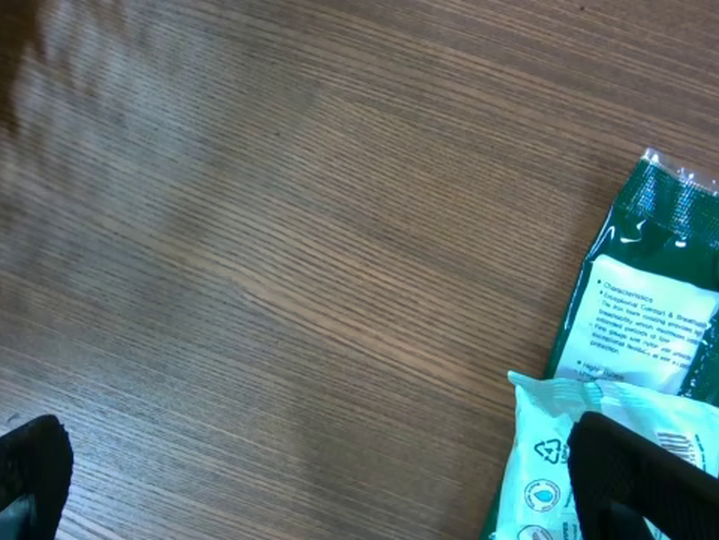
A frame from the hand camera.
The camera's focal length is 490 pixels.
Query: Which half of the frame is the better place to drop a tool that must not touch the green packet near <679, 327>, left or right?
Result: left
Query: If this photo were flipped horizontally, would the package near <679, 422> appear on the left or right side of the gripper?
Result: left
Query: If a grasp were aimed at the exact centre of this view, on which side of the package would the gripper close, left or right?
Result: left
Query: Should a centred tool travel towards or away from the right side of the frame to grab the green packet near <679, 327>?
Result: towards
